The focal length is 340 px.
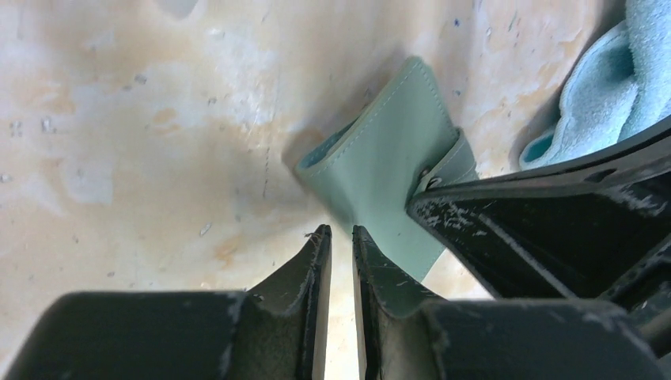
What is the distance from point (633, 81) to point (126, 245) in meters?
0.316

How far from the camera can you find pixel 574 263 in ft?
0.400

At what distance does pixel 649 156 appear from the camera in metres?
0.100

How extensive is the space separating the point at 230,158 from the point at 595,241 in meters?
0.133

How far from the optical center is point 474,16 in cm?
17.0

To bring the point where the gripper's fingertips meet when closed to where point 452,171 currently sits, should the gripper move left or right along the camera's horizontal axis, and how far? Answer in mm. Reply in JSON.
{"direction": "right", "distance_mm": 56}

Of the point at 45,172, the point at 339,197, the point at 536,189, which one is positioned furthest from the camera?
the point at 339,197

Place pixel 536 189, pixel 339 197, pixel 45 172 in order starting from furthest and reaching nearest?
pixel 339 197
pixel 536 189
pixel 45 172

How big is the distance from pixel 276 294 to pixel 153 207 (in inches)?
2.73

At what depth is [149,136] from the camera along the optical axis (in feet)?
0.370

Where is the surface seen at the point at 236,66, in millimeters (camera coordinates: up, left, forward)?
(43, 37, 120)

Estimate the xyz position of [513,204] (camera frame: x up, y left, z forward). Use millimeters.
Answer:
(-6, -66, 131)

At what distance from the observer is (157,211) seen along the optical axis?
122mm

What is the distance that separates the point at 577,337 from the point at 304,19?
0.417ft

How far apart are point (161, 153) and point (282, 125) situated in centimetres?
4.5

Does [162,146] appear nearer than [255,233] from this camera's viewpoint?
Yes

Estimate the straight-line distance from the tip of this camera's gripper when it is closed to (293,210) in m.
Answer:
0.024

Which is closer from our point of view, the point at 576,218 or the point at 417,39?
the point at 576,218

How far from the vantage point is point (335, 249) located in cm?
17.6

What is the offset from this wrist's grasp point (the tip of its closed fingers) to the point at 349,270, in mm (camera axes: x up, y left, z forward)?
(-24, -4, 36)

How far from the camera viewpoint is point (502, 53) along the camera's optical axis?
190 millimetres

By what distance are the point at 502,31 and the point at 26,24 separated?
0.654ft

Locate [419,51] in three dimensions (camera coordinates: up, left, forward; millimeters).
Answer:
(65, -37, 160)

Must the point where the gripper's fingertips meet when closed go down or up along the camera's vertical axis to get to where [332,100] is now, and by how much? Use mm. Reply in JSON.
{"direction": "up", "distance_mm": 57}

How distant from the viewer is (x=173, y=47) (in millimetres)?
108

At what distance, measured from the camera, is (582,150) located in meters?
0.223

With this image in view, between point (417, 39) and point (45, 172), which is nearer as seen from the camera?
point (45, 172)
